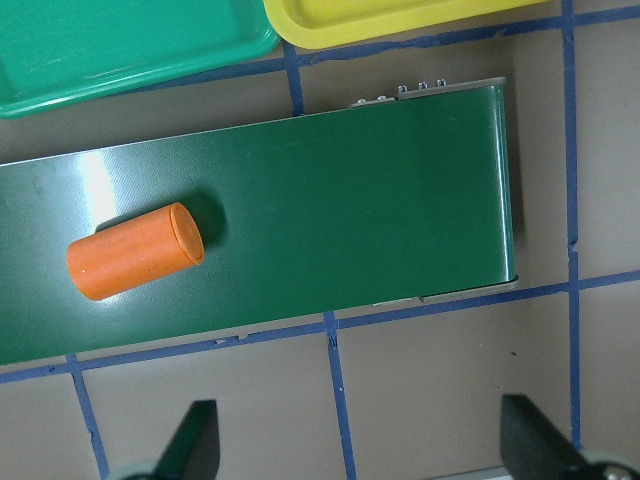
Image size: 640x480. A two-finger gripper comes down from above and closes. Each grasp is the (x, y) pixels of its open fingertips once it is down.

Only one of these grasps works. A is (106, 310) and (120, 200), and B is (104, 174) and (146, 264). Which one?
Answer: A

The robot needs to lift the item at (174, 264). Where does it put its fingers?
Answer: [[118, 207], [159, 291]]

